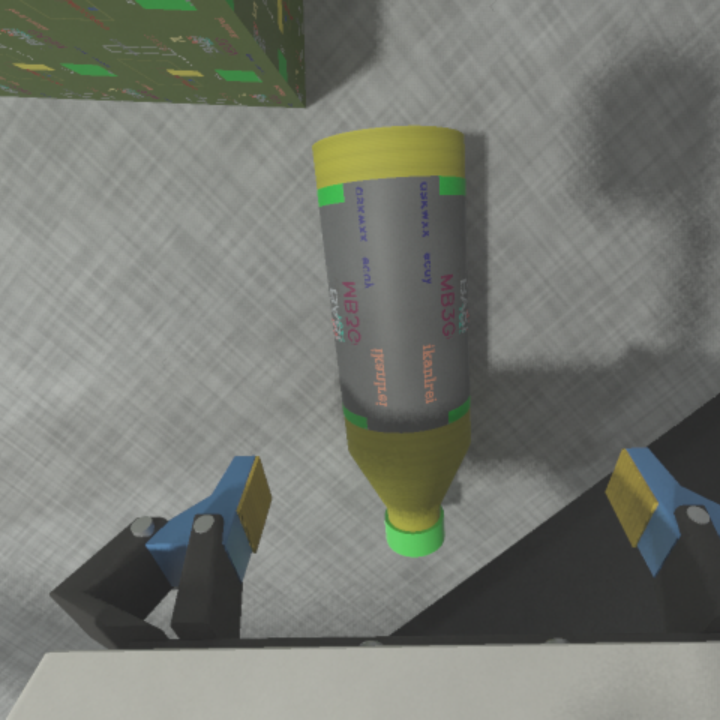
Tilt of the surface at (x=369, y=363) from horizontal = 26 deg
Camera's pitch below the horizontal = 72 deg
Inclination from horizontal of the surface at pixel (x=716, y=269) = 0 deg
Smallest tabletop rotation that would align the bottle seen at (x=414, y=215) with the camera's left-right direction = 84 deg
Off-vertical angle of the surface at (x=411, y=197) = 77 deg
